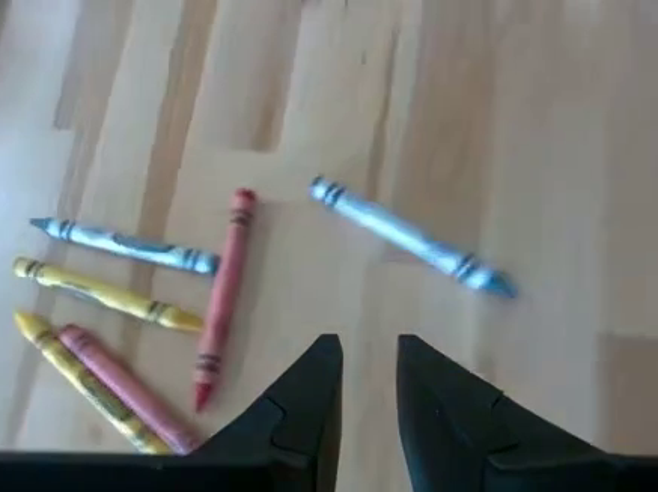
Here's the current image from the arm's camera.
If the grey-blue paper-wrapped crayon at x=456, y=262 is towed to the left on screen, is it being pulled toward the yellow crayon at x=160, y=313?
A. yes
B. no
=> A
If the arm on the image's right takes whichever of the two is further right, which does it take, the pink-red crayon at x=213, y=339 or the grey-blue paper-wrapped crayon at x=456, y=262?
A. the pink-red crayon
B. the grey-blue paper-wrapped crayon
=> B
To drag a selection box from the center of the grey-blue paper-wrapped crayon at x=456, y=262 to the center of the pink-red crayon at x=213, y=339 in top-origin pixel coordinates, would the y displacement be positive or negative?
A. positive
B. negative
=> A
